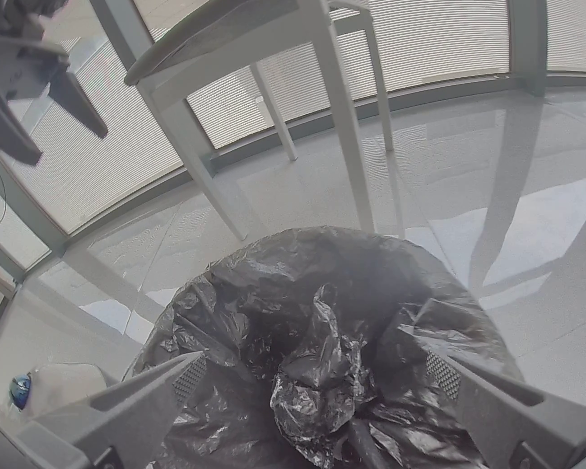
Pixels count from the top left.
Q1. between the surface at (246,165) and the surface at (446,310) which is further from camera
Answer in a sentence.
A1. Looking at the surface at (246,165) and the surface at (446,310), the one further back is the surface at (246,165).

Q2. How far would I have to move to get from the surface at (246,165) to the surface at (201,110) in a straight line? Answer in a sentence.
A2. Measured point to point, the surface at (246,165) and the surface at (201,110) are 33.0 centimeters apart.

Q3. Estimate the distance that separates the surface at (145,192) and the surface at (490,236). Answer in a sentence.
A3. The direct distance between the surface at (145,192) and the surface at (490,236) works out to 135.8 centimeters.

